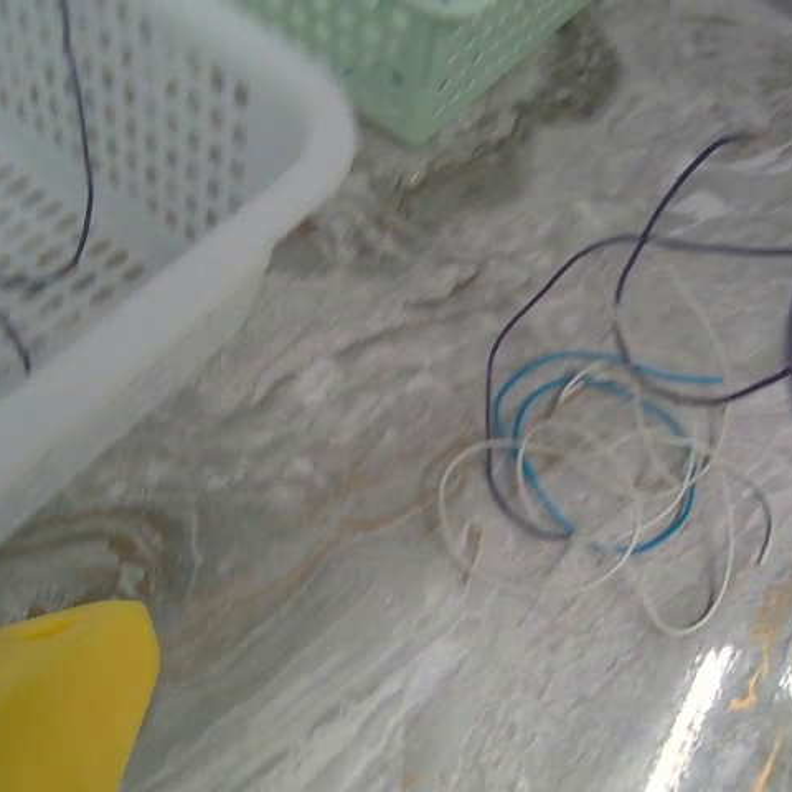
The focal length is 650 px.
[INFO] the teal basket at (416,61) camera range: 0.284 m
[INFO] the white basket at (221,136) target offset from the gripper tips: Left 0.087 m, up 0.057 m, forward 0.166 m
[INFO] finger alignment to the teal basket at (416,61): Left 0.026 m, up 0.083 m
